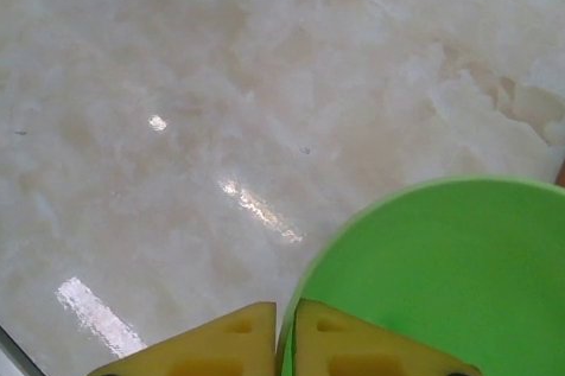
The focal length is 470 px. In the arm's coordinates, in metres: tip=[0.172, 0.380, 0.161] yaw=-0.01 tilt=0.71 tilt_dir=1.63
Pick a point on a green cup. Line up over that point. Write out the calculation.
Green cup: at (494, 300)
Where the gripper would land: (298, 294)
Offset right in the image ≈ 0.056 m
Offset up in the image ≈ 0.003 m
Image right, in the arm's axes = (cos(yaw), sin(yaw)) = (cos(-0.01), sin(-0.01)) = (1.000, -0.010)
Image up, in the arm's axes = (-sin(yaw), cos(yaw)) = (0.010, 1.000)
Move = offset right × image right + offset up × image up = 0.056 × (1.000, -0.010) + 0.003 × (0.010, 1.000) = (0.056, 0.002) m
Target = tip + move = (0.172, 0.380) + (0.056, 0.002) = (0.228, 0.382) m
Length of the move = √(0.056² + 0.002²) = 0.056 m
Already lined up (within 0.02 m)? 0.056 ≥ 0.02, so no
